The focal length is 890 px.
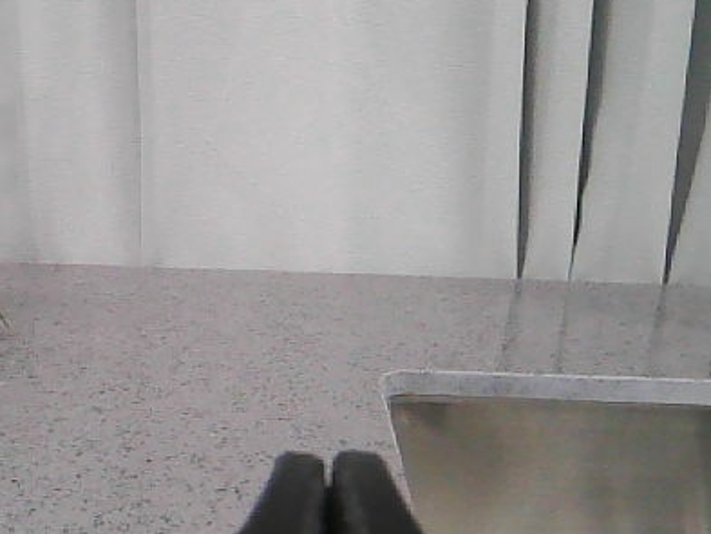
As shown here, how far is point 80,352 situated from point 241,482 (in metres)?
0.167

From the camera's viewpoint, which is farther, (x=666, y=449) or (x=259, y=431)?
(x=666, y=449)

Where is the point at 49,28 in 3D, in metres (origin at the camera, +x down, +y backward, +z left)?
(-0.162, -0.594, 0.207)

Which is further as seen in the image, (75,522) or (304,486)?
(75,522)

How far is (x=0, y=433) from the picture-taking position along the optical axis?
40.2 centimetres

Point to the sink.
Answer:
[648, 525]

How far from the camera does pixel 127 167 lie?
627 mm

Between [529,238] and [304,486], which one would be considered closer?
[304,486]

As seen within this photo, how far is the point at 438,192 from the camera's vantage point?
2.146 ft

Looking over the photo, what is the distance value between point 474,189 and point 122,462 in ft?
1.174

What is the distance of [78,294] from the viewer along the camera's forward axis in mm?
584

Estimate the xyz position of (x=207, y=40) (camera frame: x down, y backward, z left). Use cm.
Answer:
(-15.4, -60.4, 10.1)

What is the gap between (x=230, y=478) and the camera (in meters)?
0.379

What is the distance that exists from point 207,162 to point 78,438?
27.6cm

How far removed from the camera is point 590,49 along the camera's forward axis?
0.637m

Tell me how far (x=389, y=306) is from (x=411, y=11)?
20.1cm

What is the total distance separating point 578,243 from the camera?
67.4cm

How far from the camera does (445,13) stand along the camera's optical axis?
617 millimetres
